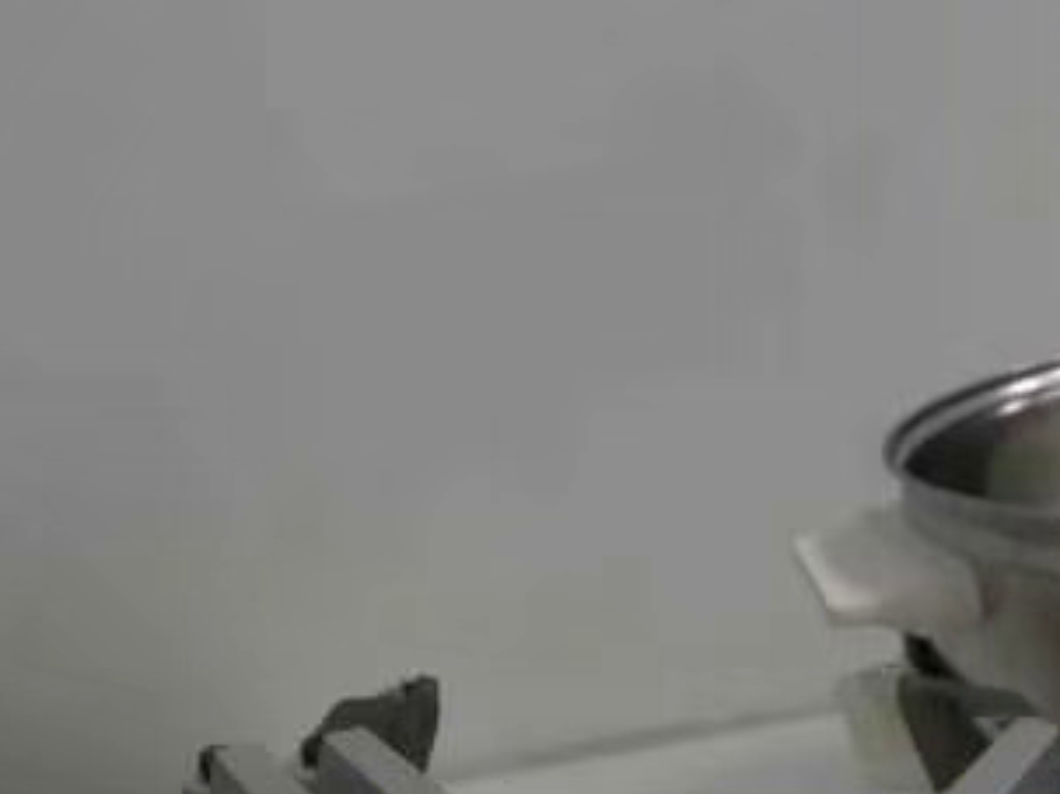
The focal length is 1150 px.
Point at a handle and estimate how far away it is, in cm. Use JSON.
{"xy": [886, 578], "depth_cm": 35.2}
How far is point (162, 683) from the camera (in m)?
0.727
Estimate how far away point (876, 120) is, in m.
0.651
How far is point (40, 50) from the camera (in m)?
0.651
